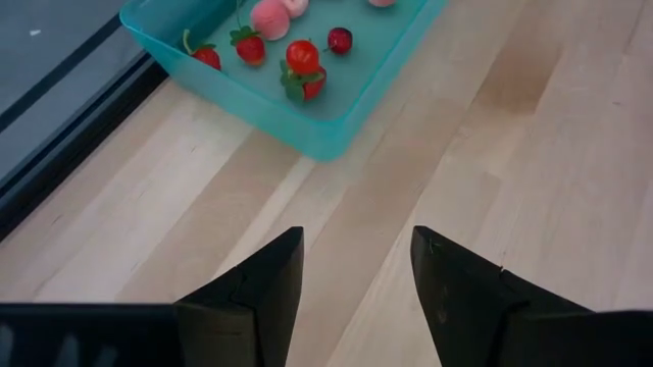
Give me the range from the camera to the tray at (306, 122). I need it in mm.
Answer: Somewhere near 199 millimetres.
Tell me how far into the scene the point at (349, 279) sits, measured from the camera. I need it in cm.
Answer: Roughly 22 centimetres from the viewpoint.
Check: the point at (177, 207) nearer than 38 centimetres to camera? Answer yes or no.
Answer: Yes.
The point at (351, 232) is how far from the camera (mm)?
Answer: About 233 millimetres.
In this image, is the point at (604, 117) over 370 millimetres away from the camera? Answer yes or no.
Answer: No.
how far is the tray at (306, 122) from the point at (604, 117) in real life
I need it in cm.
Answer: About 25 centimetres, straight-line.
